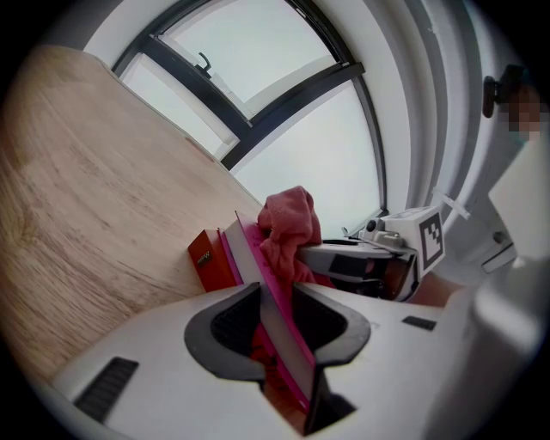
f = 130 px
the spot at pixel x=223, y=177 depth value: 14 in
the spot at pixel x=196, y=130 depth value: 23 in
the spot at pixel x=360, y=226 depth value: 61 in
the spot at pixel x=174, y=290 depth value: 3 in
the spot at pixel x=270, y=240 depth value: 5 in
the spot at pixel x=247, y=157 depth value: 29 in
